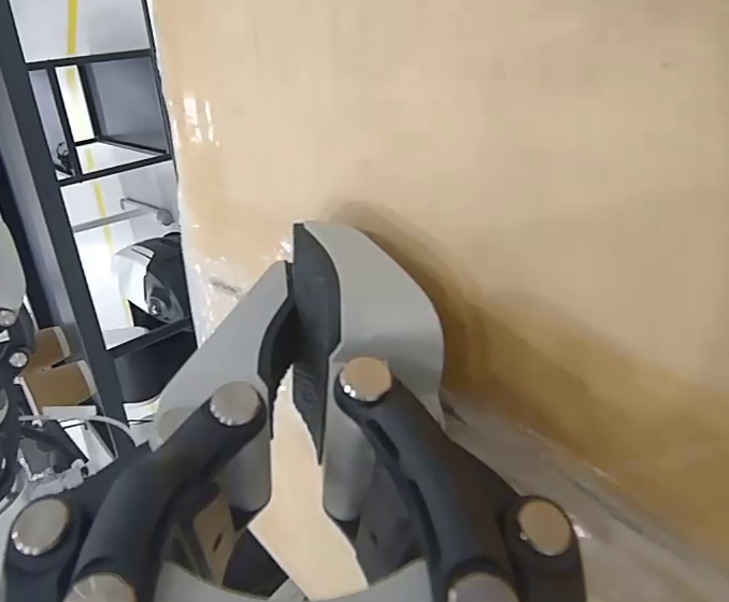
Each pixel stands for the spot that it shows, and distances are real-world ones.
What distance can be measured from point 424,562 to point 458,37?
0.081 m

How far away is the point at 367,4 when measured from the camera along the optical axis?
0.098 metres

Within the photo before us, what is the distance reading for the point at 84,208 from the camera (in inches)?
81.20

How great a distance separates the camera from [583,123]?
0.079 m

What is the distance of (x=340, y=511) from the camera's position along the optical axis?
0.094 m

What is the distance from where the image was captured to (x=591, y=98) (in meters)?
0.076

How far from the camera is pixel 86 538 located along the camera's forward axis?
66 millimetres

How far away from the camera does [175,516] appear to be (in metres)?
0.071

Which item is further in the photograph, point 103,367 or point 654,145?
point 103,367

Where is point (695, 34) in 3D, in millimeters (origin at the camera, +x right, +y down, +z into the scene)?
(43, -33, 64)

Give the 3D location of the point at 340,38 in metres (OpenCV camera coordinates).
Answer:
(-0.005, -0.055, 0.106)

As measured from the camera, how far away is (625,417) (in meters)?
0.095

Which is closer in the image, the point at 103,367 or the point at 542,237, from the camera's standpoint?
the point at 542,237

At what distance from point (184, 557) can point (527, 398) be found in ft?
0.226

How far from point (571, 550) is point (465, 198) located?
59 millimetres

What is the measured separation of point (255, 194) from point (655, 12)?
113 mm

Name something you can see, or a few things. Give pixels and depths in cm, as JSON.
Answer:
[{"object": "brown cardboard box", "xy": [614, 44], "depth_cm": 7.1}]

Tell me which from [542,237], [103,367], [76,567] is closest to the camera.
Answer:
[76,567]
